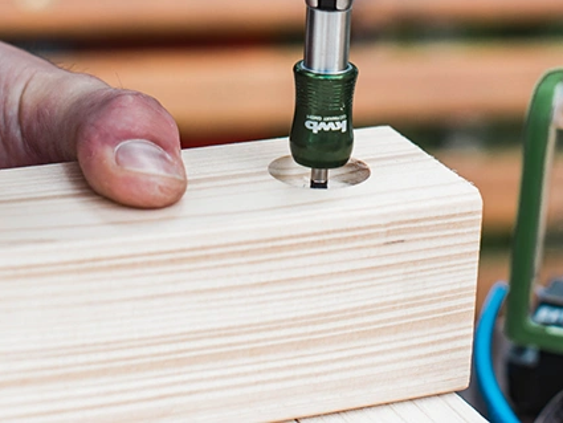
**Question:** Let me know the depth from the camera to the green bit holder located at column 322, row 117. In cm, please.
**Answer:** 55.4 centimeters

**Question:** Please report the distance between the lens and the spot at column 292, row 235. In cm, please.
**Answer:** 54.3 centimeters

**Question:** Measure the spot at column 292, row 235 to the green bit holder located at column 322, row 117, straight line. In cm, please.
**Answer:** 3.0 centimeters

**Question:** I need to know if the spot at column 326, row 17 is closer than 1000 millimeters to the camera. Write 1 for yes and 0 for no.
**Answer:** 1

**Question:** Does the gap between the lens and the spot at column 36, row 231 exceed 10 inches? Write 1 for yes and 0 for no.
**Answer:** 1

